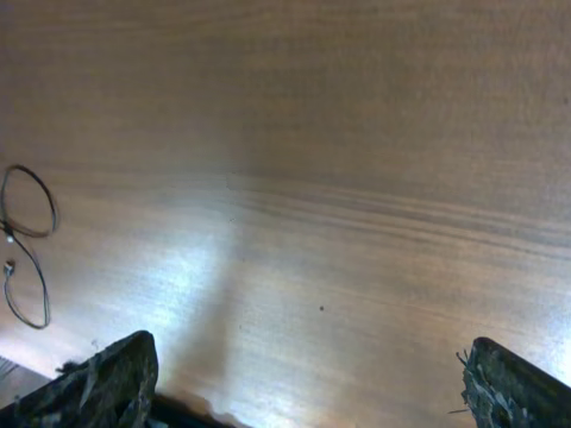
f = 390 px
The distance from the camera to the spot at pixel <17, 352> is 77.0 centimeters.
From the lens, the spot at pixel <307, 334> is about 41.0 centimeters away.
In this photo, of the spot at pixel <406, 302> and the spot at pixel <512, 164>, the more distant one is the spot at pixel <406, 302>.
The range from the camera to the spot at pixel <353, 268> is 35.7 centimeters.
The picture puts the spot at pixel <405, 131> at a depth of 29.7 centimeters.
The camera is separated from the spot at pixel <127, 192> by 47.7 centimeters.
